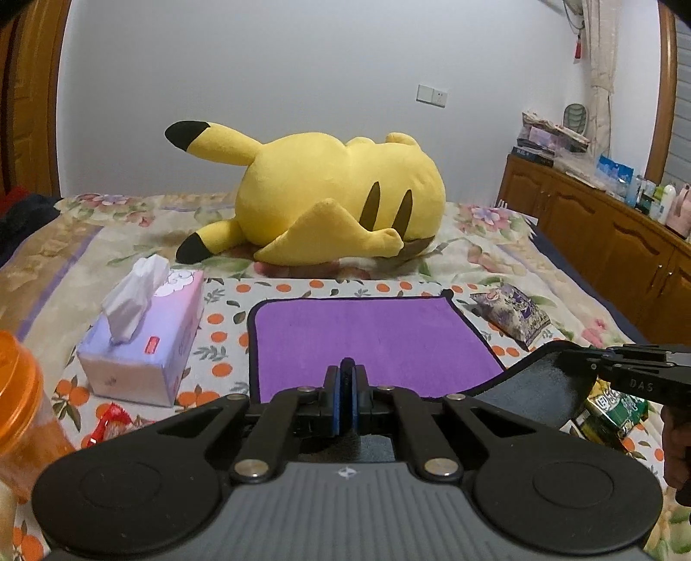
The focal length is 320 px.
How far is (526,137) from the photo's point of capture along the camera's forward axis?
1.531 metres

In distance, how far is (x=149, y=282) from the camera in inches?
10.08

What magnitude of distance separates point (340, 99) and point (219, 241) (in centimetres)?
120.2

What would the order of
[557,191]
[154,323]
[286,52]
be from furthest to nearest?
[557,191] → [286,52] → [154,323]

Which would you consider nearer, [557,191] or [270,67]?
[270,67]

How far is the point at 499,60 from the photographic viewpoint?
1309 millimetres

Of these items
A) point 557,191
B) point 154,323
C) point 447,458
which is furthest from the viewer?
point 557,191

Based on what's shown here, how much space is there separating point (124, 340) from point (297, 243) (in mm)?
294

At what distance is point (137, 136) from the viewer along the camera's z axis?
1.176 meters

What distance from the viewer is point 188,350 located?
0.993ft

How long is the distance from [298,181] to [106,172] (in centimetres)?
146.9

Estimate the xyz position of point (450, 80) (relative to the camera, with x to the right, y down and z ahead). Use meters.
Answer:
(0.542, -1.171, 1.361)

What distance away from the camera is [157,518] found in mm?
38

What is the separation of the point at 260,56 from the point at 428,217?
1.262 meters

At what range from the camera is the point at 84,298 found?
1.177 feet

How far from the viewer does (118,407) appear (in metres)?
0.218

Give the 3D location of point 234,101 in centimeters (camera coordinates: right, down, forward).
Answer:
(-53.8, -93.0, 123.1)

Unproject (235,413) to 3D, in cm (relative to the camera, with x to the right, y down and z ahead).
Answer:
(-3.2, 3.2, 8.3)

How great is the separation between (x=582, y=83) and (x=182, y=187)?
2.474m

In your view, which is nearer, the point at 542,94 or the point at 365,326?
the point at 365,326

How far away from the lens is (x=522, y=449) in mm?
61

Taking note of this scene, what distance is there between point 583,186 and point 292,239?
1.466 meters

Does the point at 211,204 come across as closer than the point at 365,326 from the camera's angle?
No
